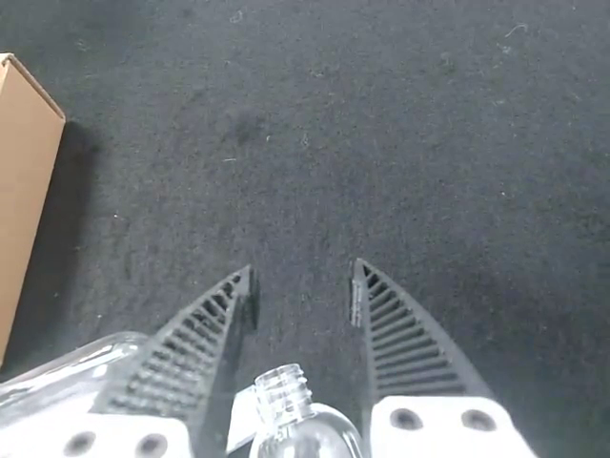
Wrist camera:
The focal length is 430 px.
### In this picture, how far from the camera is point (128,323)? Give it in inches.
8.1

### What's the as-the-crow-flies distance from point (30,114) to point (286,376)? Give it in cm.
19.7

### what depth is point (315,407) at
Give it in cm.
15.9

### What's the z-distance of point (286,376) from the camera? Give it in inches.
6.4

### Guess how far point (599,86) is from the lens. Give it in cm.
23.3

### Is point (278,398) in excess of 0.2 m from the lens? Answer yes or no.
No.

